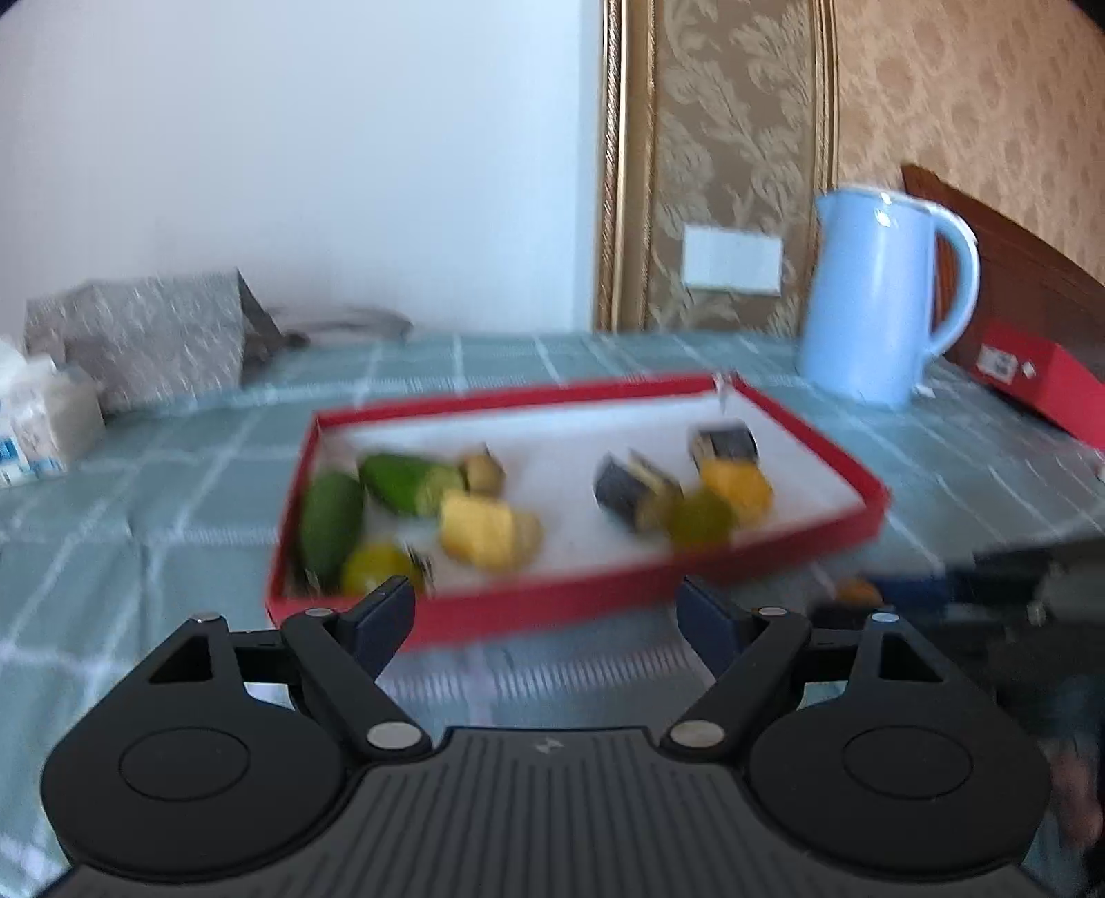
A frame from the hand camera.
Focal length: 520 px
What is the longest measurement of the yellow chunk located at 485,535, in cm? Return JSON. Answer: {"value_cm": 5}
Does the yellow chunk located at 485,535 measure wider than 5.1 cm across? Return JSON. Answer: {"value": false}
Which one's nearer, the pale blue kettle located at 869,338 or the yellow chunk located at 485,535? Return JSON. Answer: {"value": "yellow chunk"}
